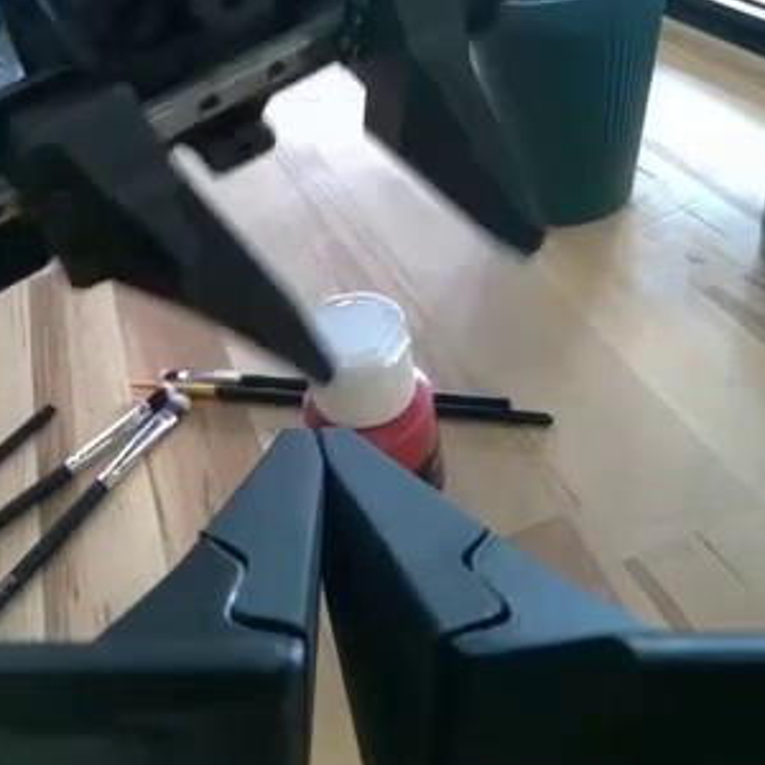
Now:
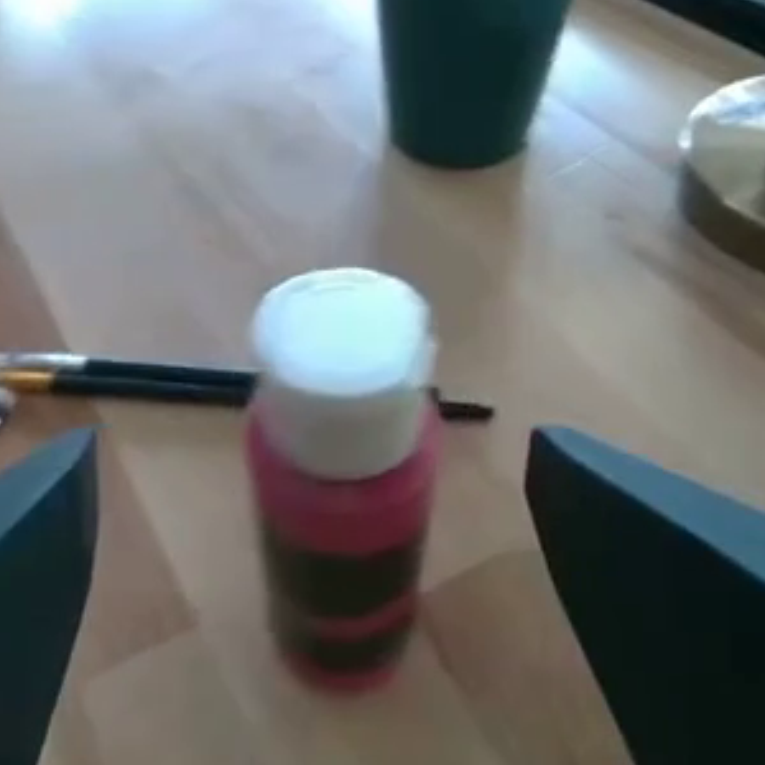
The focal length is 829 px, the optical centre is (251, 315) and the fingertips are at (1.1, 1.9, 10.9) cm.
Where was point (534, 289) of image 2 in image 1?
[608, 324]
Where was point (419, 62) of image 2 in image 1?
[531, 142]
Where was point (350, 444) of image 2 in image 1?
[354, 403]
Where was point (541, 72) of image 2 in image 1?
[633, 143]
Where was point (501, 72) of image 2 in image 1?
[597, 146]
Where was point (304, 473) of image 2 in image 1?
[333, 423]
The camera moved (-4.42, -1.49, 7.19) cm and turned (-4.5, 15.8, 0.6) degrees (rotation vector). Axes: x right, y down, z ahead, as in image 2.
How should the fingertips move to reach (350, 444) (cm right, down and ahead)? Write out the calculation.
In image 1: (354, 403)
Lens distortion: small
Without the rotation = (354, 403) rotated by (4.5, -15.8, -0.6) degrees = (124, 337)
Parallax in x = 124 - 350 = -226 px
Pixels from centre = 124 - 251 = -127 px
Depth = (focal length * move right - pixels from centre * move ahead) / parallax = (829 * (-4.42) - (-127) * 7.19) / (-226) = (-3664.18 - (-913.13)) / (-226) = -2751.05 / (-226) = 12.2 cm
Right of the camera = (x - centre x) * depth / focal length = (350 - 251) * 12.2 / 829 = 1.5 cm
Down from the camera = (y - centre y) * depth / focal length = (444 - 315) * 12.2 / 829 = 1.9 cm
Offset = (right, down, depth) - fingertips = (1.5, 1.9, 12.2) - (1.1, 1.9, 10.9) = (0.4, 0.0, 1.3) cm
Between the fingers? maybe
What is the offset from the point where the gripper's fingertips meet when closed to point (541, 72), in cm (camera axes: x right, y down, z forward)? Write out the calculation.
In image 1: (633, 143)
Lens distortion: small
Without the rotation = (633, 143) rotated by (4.5, -15.8, -0.6) degrees = (384, 88)
Parallax in x = 384 - 541 = -157 px
Pixels from centre = 384 - 251 = 133 px
Depth = (focal length * move right - pixels from centre * move ahead) / parallax = (829 * (-4.42) - 133 * 7.19) / (-157) = (-3664.18 - 956.27) / (-157) = -4620.45 / (-157) = 29.4 cm
Right of the camera = (x - centre x) * depth / focal length = (541 - 251) * 29.4 / 829 = 10.3 cm
Down from the camera = (y - centre y) * depth / focal length = (72 - 315) * 29.4 / 829 = -8.6 cm
Offset = (right, down, depth) - fingertips = (10.3, -8.6, 29.4) - (1.1, 1.9, 10.9) = (9.2, -10.5, 18.5) cm
Between the fingers? no
